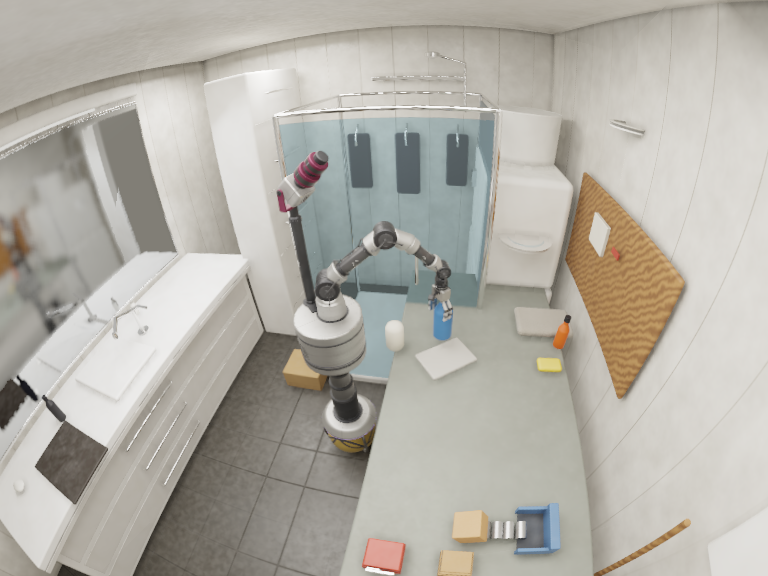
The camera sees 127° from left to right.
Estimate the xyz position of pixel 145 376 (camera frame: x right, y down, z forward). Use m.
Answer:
(-1.493, 0.554, 1.768)

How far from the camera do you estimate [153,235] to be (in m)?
2.557

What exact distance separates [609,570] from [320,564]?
1.612 metres

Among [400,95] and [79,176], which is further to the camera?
[400,95]

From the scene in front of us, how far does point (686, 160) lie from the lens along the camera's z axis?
2.754ft

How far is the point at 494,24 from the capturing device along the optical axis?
80.60 inches

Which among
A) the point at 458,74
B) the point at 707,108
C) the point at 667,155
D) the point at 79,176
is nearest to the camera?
the point at 707,108

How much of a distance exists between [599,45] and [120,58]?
110.01 inches

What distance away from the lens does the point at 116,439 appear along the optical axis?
142.9 cm

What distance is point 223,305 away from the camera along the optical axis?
2.653 meters

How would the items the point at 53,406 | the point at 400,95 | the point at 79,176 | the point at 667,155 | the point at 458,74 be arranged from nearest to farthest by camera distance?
the point at 667,155 → the point at 53,406 → the point at 79,176 → the point at 458,74 → the point at 400,95

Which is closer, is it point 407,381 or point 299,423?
point 407,381

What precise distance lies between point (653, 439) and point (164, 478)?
283.9 cm

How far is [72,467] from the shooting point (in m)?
1.164

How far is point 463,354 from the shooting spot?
5.934 feet

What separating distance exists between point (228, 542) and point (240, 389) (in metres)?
1.367

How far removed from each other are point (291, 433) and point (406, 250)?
1782 millimetres

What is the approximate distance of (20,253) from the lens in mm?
1300

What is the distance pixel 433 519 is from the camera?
1.124 meters

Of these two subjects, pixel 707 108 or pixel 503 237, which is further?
pixel 503 237

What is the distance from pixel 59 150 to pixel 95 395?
65.20 inches

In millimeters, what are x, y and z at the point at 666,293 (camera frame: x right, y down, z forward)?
(1021, 20, 964)

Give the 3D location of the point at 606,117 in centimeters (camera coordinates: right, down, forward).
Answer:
(122.3, -93.7, 147.3)
